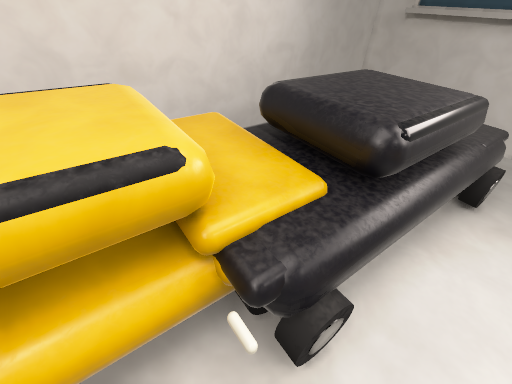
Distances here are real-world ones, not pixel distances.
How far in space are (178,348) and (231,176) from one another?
3.298ft

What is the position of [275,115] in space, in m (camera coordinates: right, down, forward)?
(0.150, -0.587, 1.958)

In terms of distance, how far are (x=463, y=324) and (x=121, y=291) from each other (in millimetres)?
1989

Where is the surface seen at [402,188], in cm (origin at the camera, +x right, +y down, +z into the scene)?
(94.2, -2.3, 164.2)

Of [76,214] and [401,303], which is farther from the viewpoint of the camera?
[401,303]

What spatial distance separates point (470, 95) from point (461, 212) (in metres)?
1.139

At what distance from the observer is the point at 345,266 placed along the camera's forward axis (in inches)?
49.49

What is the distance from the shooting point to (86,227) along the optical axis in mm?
841

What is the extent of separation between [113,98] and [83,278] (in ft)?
3.059

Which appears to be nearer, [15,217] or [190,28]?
[15,217]

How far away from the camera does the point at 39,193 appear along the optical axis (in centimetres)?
76.6

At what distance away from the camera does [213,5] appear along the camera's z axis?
276.5cm

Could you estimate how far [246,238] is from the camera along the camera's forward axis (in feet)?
4.109

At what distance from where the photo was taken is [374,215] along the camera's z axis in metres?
1.434

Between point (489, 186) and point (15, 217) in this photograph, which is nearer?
point (15, 217)

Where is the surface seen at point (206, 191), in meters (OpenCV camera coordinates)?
(-0.212, -0.002, 1.091)

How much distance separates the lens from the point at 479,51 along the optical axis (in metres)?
3.411

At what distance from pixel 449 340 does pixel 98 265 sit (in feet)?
6.516

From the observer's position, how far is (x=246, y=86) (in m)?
3.522

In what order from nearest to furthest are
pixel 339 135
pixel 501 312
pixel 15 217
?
1. pixel 15 217
2. pixel 339 135
3. pixel 501 312

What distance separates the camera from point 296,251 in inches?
46.51

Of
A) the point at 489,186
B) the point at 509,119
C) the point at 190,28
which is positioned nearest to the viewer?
the point at 489,186

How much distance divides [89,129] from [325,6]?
12.662 ft
